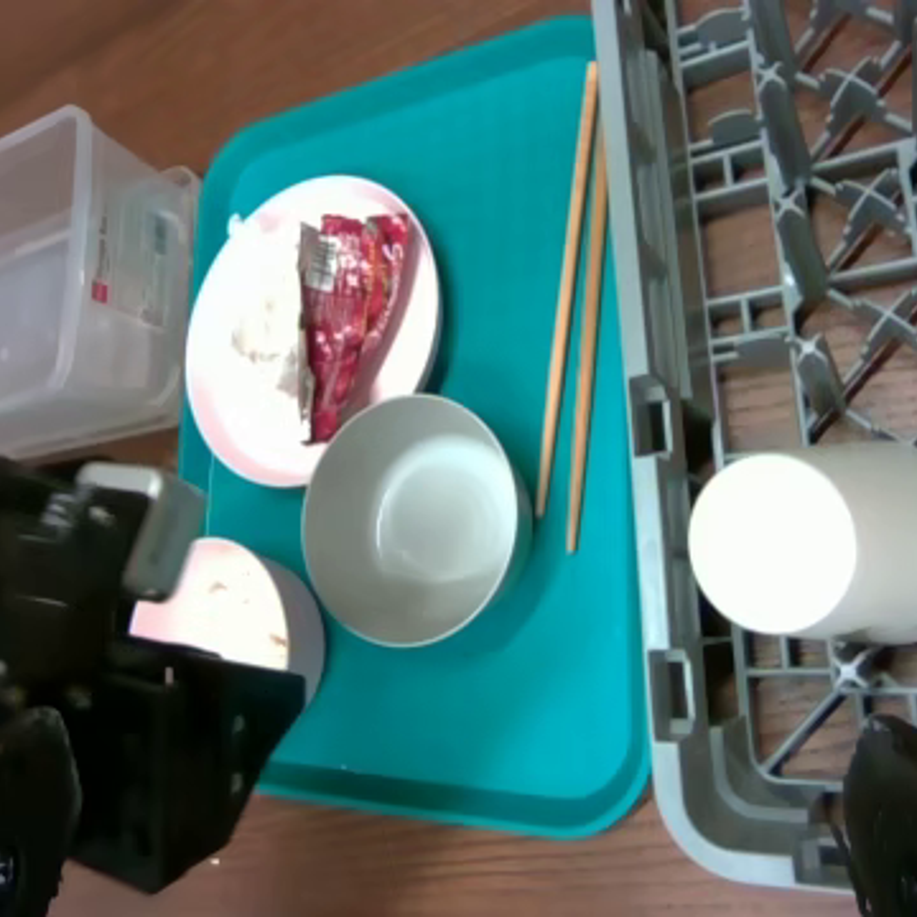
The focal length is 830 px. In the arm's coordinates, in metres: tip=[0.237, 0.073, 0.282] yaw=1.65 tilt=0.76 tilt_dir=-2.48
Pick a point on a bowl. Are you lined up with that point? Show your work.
Bowl: pixel (416, 523)
Spot straight below the gripper: (778, 655)
Error right in the picture ≈ -0.178 m
Error up in the picture ≈ 0.062 m
Picture right, in the arm's axes = (cos(yaw), sin(yaw)) = (cos(1.65), sin(1.65)) = (-0.079, 0.997)
Picture up, in the arm's axes = (-sin(yaw), cos(yaw)) = (-0.997, -0.079)
Move = error right × picture right + error up × picture up = -0.178 × (-0.079, 0.997) + 0.062 × (-0.997, -0.079) = (-0.048, -0.182) m
New position = tip + move = (0.237, 0.073) + (-0.048, -0.182) = (0.189, -0.109) m
Distance to move = √((-0.048)² + (-0.182)²) = 0.188 m
Lined up (within 0.02 m)? 0.188 ≥ 0.02, so no
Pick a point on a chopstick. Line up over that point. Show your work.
Chopstick: pixel (551, 403)
Spot straight below the gripper: (778, 655)
Error right in the picture ≈ -0.100 m
Error up in the picture ≈ 0.118 m
Picture right, in the arm's axes = (cos(yaw), sin(yaw)) = (cos(1.65), sin(1.65)) = (-0.079, 0.997)
Picture up, in the arm's axes = (-sin(yaw), cos(yaw)) = (-0.997, -0.079)
Move = error right × picture right + error up × picture up = -0.100 × (-0.079, 0.997) + 0.118 × (-0.997, -0.079) = (-0.110, -0.109) m
New position = tip + move = (0.237, 0.073) + (-0.110, -0.109) = (0.127, -0.036) m
Distance to move = √((-0.110)² + (-0.109)²) = 0.155 m
Lined up to begin with (within 0.02 m)? 0.155 ≥ 0.02, so no
